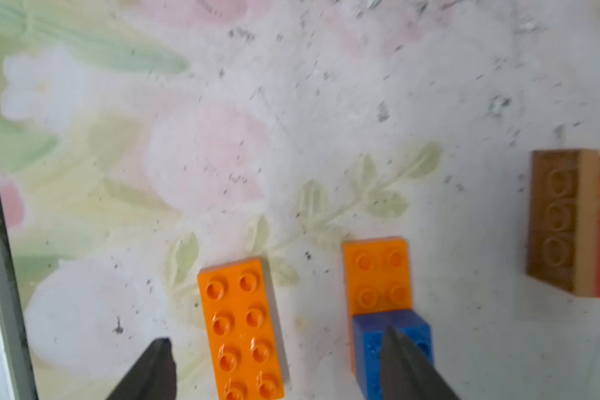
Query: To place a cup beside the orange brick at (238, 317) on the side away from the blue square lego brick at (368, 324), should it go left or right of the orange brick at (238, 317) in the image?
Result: left
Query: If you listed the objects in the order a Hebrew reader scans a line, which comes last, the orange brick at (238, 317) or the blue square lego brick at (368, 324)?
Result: the orange brick
